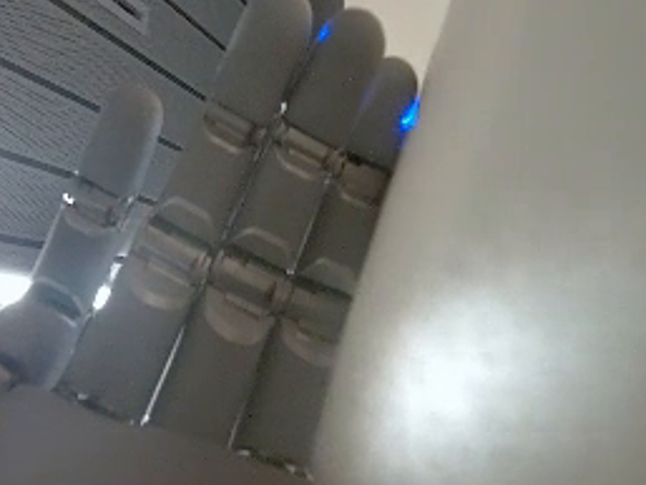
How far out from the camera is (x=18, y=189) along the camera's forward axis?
47.56 inches

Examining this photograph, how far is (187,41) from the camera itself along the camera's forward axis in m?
1.752

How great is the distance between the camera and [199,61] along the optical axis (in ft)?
5.983

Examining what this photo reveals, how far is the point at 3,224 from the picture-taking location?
117.9 cm

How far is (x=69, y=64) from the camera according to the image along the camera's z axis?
1.315 meters
